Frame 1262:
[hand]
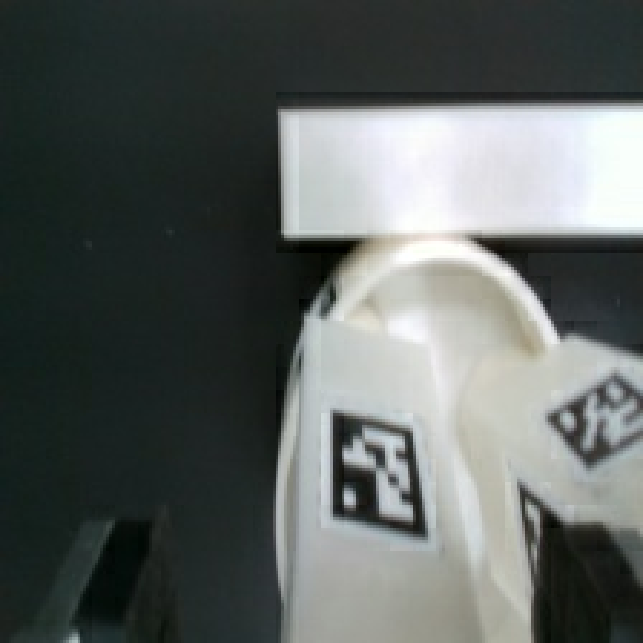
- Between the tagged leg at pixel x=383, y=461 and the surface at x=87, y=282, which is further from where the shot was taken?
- the surface at x=87, y=282
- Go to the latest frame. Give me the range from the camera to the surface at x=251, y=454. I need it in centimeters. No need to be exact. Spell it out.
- eighteen centimetres
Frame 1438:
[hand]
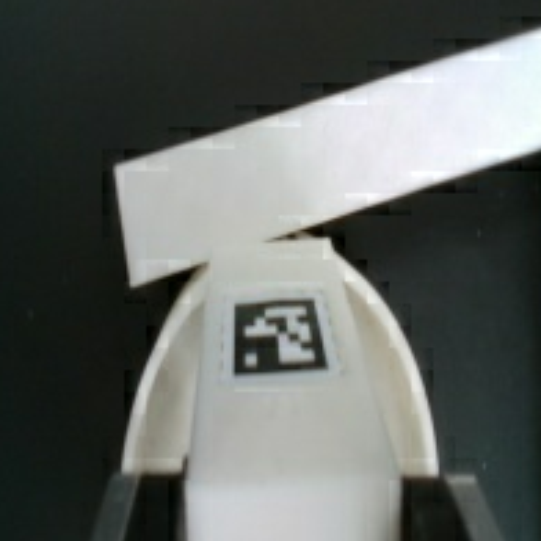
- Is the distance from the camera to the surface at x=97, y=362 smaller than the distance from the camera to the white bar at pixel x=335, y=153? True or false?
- false
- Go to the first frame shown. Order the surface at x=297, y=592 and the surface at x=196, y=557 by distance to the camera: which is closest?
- the surface at x=297, y=592
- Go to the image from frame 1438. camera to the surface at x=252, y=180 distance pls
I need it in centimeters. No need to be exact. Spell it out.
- thirteen centimetres
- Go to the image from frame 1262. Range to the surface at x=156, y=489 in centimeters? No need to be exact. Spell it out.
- eighteen centimetres
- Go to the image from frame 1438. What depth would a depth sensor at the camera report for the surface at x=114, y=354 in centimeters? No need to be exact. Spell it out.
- sixteen centimetres
